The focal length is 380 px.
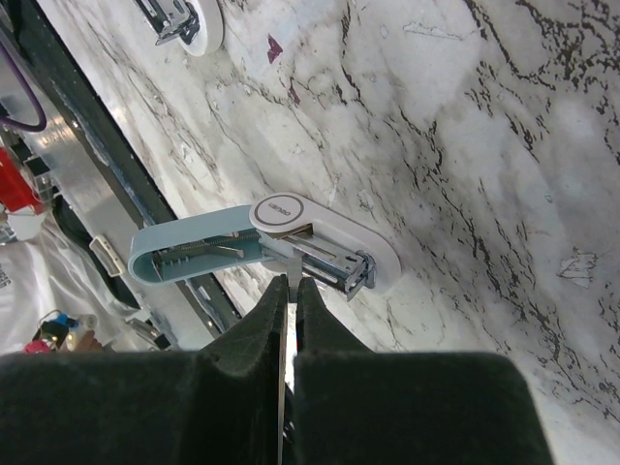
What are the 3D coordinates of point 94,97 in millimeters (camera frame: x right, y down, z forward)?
(-176, -111, 302)

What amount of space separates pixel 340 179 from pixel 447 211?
4.3cm

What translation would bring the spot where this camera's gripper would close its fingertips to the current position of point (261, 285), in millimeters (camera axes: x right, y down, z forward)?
(-30, 15, 113)

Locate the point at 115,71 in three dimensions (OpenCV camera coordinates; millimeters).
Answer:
(-126, -105, 241)

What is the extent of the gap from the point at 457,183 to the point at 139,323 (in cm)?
107.4

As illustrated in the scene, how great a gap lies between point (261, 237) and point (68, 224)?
1.04 meters

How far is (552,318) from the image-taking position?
111 mm

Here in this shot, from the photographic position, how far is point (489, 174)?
0.332 ft

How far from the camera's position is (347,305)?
0.635 feet

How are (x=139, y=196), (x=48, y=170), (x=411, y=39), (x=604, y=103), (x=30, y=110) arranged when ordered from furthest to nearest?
(x=48, y=170) → (x=30, y=110) → (x=139, y=196) → (x=411, y=39) → (x=604, y=103)

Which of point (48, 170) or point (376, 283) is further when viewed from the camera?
point (48, 170)

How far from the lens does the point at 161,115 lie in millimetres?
227

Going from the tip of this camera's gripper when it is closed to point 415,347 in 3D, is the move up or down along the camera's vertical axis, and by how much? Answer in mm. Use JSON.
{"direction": "down", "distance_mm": 31}

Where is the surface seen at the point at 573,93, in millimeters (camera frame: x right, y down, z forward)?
(54, -29, 78)

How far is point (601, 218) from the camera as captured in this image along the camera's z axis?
8.7 cm

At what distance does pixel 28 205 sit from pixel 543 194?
117.6 cm

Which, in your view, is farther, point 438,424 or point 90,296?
point 90,296

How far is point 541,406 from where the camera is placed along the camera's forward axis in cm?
13.5

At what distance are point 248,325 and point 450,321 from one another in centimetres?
8.5

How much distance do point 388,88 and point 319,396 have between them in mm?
98

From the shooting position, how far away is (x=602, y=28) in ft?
0.23

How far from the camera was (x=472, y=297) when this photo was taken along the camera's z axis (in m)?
0.13

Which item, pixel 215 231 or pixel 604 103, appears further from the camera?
pixel 215 231

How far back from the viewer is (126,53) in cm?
21.5

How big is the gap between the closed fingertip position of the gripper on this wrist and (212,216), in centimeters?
4.5

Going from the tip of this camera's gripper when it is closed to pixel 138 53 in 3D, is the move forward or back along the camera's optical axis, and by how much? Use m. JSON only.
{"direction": "forward", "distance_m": 0.057}

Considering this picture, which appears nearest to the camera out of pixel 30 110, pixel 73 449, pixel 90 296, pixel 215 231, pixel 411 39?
pixel 73 449
